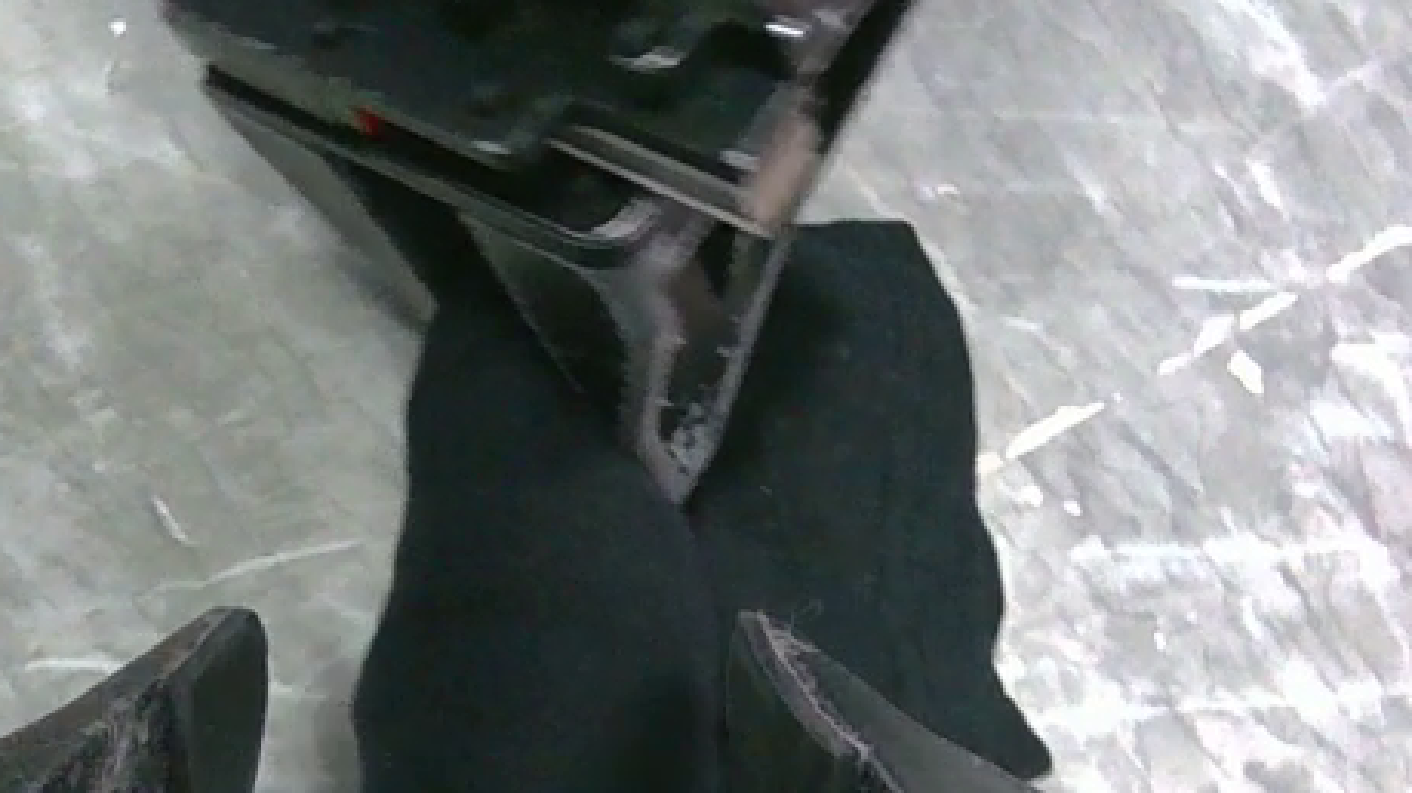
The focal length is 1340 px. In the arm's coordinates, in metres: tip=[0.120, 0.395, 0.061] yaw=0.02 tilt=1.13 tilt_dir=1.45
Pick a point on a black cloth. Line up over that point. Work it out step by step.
Black cloth: at (539, 714)
Going straight down, the gripper lands at: (439, 672)
Offset right in the picture ≈ 0.013 m
Offset up in the picture ≈ -0.005 m
Picture right, in the arm's axes = (cos(yaw), sin(yaw)) = (cos(0.02), sin(0.02)) = (1.000, 0.020)
Picture up, in the arm's axes = (-sin(yaw), cos(yaw)) = (-0.020, 1.000)
Move = offset right * picture right + offset up * picture up = 0.013 * (1.000, 0.020) + (-0.005) * (-0.020, 1.000) = (0.013, -0.005) m
New position = tip + move = (0.120, 0.395) + (0.013, -0.005) = (0.133, 0.390) m
Distance to move = sqrt(0.013^2 + (-0.005)^2) = 0.014 m
Lined up before moving (within 0.02 m)? 0.014 < 0.02, so yes
